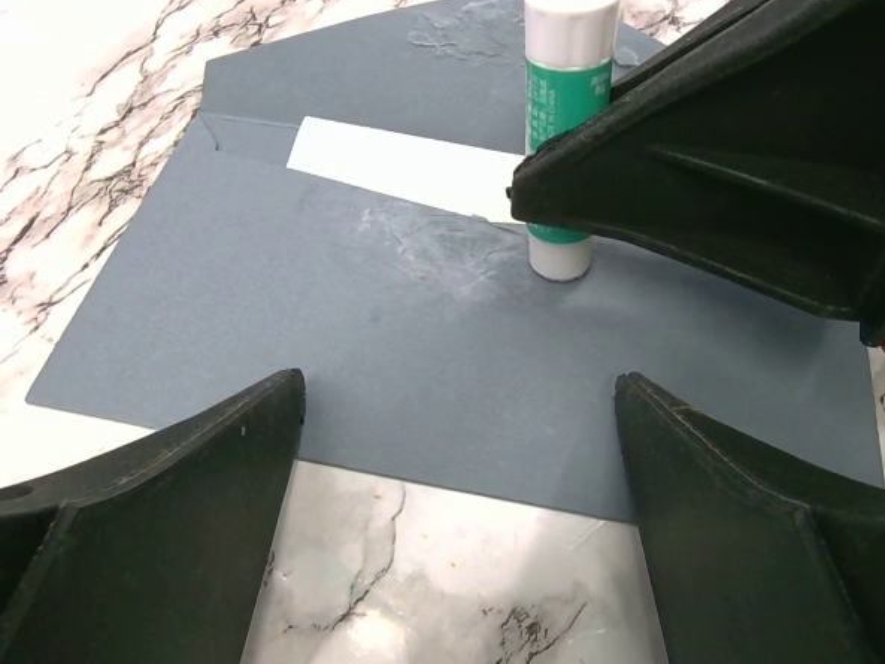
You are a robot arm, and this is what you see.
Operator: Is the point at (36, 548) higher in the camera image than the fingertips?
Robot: No.
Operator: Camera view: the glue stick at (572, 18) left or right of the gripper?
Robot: Right, that's it.
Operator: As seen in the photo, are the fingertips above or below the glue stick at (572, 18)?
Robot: The fingertips appear below the glue stick at (572, 18) in the photo.
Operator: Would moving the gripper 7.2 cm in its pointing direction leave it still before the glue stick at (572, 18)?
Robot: No
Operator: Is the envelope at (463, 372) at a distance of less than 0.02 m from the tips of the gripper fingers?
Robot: Yes
